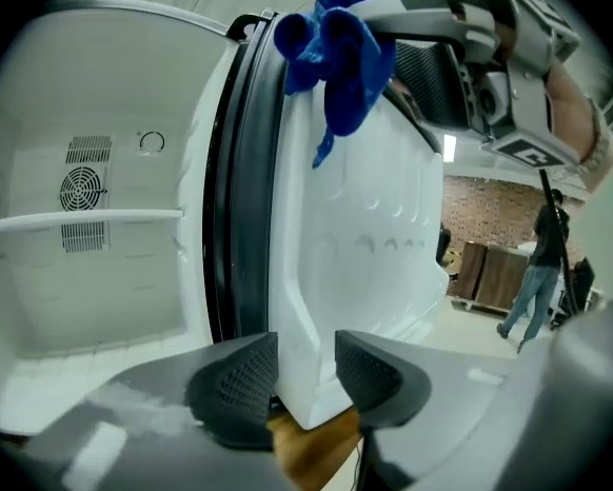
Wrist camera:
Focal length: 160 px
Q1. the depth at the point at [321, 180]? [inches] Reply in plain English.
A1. I'd say 5.2 inches.

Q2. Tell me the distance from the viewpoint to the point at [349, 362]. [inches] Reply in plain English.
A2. I'd say 3.4 inches.

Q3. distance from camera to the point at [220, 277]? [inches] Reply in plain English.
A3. It's about 4.0 inches away.

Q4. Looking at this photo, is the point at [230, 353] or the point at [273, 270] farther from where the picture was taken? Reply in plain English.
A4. The farther one is the point at [273, 270].

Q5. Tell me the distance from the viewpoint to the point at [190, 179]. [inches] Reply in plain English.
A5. I'd say 4.4 inches.

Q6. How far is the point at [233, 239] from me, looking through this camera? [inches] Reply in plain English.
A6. Approximately 3.8 inches.

